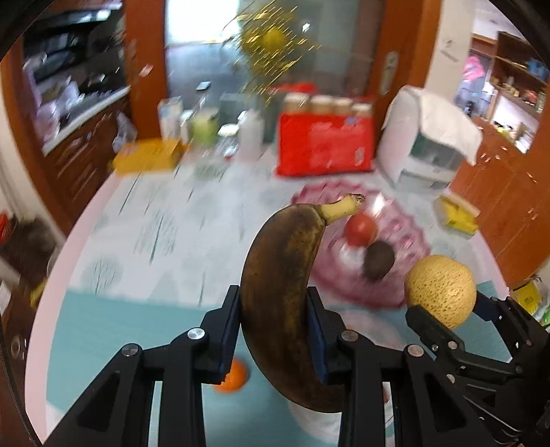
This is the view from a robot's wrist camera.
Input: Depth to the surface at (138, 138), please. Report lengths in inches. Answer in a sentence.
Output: The camera is separated from the surface at (138, 138) by 24.9 inches.
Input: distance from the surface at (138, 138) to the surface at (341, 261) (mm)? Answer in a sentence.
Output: The straight-line distance between the surface at (138, 138) and the surface at (341, 261) is 738 millimetres.
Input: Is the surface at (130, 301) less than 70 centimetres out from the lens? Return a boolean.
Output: true
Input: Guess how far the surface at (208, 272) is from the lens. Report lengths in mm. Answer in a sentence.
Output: The distance from the camera to the surface at (208, 272) is 342 millimetres.
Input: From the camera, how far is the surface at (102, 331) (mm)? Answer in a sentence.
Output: From the lens, the surface at (102, 331) is about 237 millimetres away.
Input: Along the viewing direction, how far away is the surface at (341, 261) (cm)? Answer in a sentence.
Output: Relative to the camera, the surface at (341, 261) sits at a depth of 38.3 centimetres.
